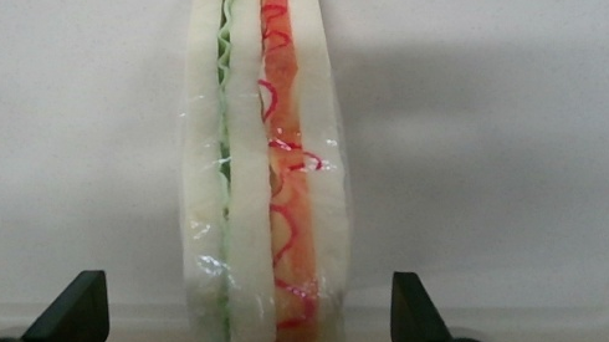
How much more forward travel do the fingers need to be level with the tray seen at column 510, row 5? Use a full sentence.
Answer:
The forward distance from the fingertips along the gripper's axis to the tray seen at column 510, row 5 is 5.4 cm.
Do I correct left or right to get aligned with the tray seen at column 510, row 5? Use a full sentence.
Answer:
Relative to the end effector, the tray seen at column 510, row 5 falls on the right.
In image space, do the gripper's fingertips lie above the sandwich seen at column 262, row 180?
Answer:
Nope.
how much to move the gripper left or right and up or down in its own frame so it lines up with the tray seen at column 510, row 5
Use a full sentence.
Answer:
The alignment correction needed for the tray seen at column 510, row 5 in the gripper frame is 10.5 cm to the right and 9.5 cm up.
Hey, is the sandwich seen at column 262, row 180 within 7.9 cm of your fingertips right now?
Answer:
Yep
